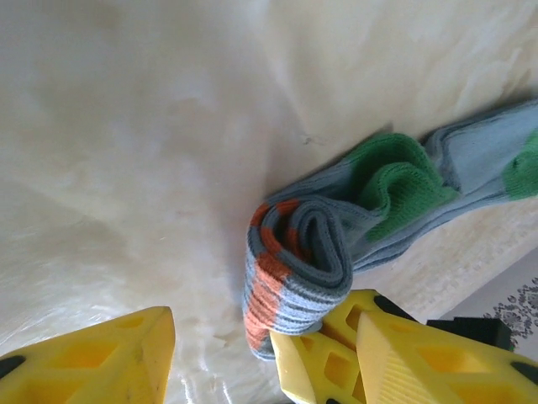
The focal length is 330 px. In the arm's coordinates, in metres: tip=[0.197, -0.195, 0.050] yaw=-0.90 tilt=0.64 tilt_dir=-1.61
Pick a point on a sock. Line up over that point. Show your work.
Sock: pixel (294, 252)
Spot straight below the gripper: (213, 232)
Error right in the picture ≈ 0.019 m
Error up in the picture ≈ 0.001 m
Picture right, in the arm's axes = (cos(yaw), sin(yaw)) = (cos(-0.90), sin(-0.90)) = (0.622, -0.783)
Picture up, in the arm's axes = (-sin(yaw), cos(yaw)) = (0.783, 0.622)
Move = error right × picture right + error up × picture up = 0.019 × (0.622, -0.783) + 0.001 × (0.783, 0.622) = (0.013, -0.014) m
Target = tip + move = (0.197, -0.195) + (0.013, -0.014) = (0.210, -0.209) m
Distance to move = √(0.013² + (-0.014)²) = 0.019 m
Already lined up (within 0.02 m)? 0.019 < 0.02, so yes
